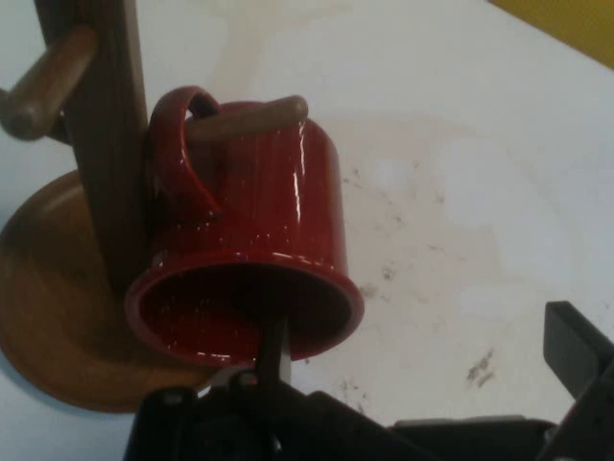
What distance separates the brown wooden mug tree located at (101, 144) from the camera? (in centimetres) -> That's 22.0 centimetres.
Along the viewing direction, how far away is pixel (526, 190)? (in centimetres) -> It's about 41.8 centimetres away.
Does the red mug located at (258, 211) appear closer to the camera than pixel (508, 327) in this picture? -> Yes.
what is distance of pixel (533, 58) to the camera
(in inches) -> Estimated at 19.3 inches.
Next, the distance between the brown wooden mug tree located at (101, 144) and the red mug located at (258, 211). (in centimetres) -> It comes to 6.4 centimetres.
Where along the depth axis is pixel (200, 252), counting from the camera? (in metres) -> It's 0.219 metres away.
